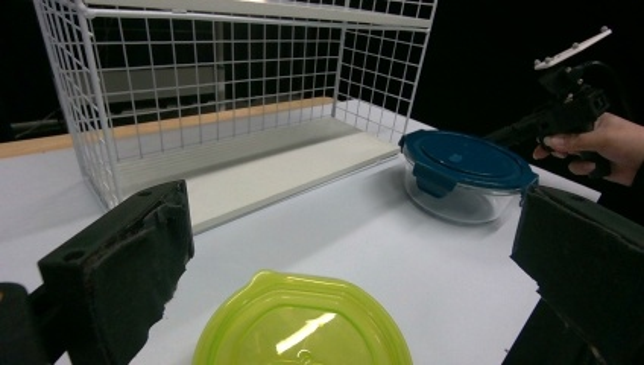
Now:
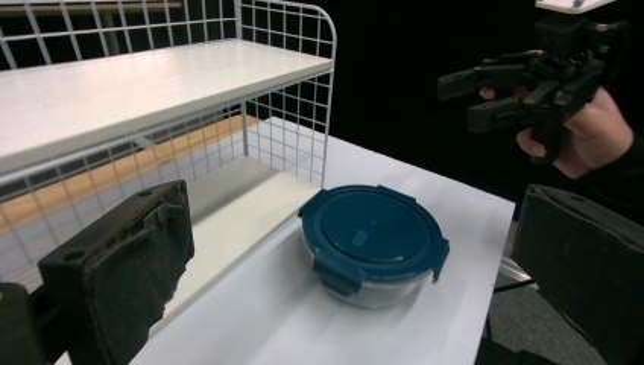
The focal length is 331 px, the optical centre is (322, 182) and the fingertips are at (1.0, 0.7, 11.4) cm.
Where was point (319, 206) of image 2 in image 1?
[420, 136]
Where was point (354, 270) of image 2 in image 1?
[450, 173]
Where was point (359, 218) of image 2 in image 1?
[455, 147]
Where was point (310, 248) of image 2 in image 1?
[410, 160]
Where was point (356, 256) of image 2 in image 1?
[452, 167]
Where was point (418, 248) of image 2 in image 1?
[508, 174]
